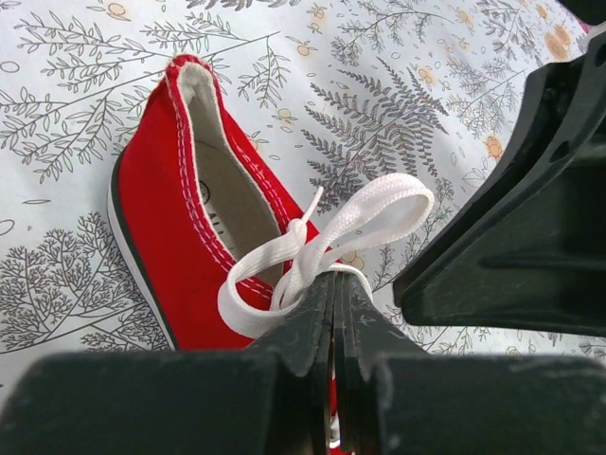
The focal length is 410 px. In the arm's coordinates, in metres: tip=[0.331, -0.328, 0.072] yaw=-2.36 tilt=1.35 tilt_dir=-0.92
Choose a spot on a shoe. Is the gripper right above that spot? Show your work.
Shoe: at (200, 203)
Spot straight below the gripper: (279, 317)
Gap right in the picture: about -0.052 m
Gap up in the picture: about 0.017 m
Picture right, in the arm's axes = (cos(yaw), sin(yaw)) = (cos(-2.36), sin(-2.36)) = (-0.710, -0.704)
Picture up, in the arm's axes = (-sin(yaw), cos(yaw)) = (0.704, -0.710)
Move = gap right * picture right + gap up * picture up = -0.052 * (-0.710, -0.704) + 0.017 * (0.704, -0.710) = (0.049, 0.025) m
Goal = tip + move = (0.331, -0.328) + (0.049, 0.025) = (0.380, -0.303) m
Distance to move = sqrt(0.049^2 + 0.025^2) = 0.055 m
Lined up (within 0.02 m)? 0.055 >= 0.02, so no
